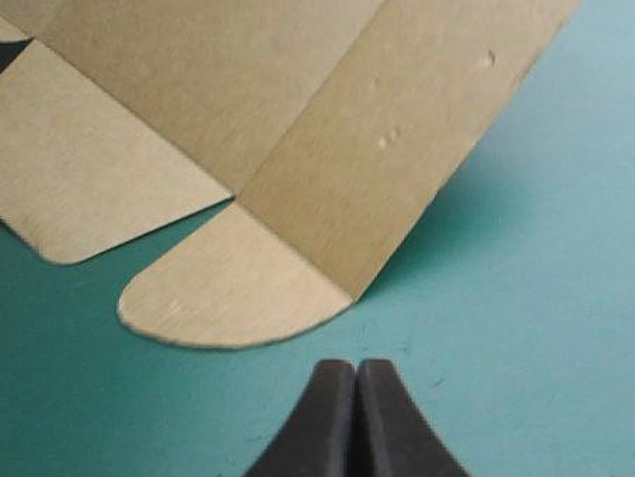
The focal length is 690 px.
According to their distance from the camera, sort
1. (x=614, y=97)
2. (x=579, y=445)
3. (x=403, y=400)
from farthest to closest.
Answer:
1. (x=614, y=97)
2. (x=579, y=445)
3. (x=403, y=400)

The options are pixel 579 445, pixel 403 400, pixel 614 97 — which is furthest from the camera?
pixel 614 97

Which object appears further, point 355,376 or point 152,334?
point 152,334

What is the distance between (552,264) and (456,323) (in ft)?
0.235

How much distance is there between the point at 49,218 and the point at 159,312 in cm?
8.8

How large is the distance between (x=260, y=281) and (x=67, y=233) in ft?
0.356

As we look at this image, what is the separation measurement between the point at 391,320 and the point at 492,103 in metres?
0.122

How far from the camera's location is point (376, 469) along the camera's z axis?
0.281 ft

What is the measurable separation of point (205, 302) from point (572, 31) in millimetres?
357

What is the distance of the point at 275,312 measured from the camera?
0.361 meters

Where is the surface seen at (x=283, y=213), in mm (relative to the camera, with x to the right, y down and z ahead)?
(-19, -14, 395)

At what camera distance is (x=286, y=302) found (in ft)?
1.196

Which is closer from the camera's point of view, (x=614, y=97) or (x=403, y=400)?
(x=403, y=400)

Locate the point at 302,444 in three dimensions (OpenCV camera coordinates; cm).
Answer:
(-0.2, 2.6, 9.0)

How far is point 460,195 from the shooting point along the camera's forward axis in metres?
0.418

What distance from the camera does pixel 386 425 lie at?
9.5 cm

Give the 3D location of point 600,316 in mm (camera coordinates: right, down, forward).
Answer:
(151, 42, 367)

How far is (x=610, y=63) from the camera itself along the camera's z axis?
50.1 cm

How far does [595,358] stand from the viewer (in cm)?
35.0

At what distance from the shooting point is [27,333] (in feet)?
1.160

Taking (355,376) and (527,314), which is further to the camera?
(527,314)

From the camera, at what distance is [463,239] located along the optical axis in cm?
39.8

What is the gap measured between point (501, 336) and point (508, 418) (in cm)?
4.5
